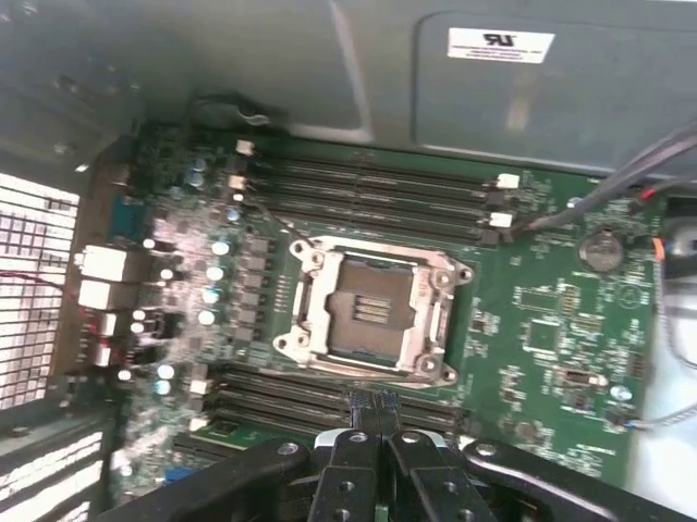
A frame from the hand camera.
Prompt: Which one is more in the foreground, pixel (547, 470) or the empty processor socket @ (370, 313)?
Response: pixel (547, 470)

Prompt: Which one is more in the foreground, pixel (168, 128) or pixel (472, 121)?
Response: pixel (472, 121)

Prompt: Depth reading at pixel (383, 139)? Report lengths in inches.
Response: 9.3

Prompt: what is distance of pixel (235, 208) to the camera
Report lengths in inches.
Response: 9.9

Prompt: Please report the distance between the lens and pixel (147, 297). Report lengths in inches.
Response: 10.3

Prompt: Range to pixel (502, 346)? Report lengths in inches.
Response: 9.0

